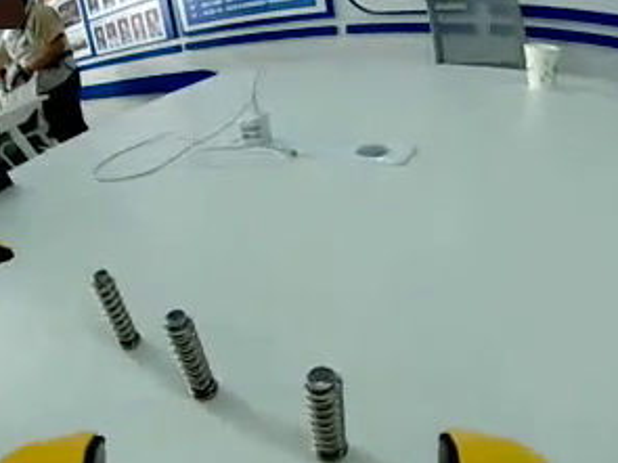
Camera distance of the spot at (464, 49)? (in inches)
65 inches
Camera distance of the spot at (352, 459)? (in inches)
7 inches
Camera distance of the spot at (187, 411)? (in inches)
9 inches
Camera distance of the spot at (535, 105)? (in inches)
25 inches
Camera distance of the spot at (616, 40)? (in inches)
60 inches
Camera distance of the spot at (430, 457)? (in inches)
7 inches
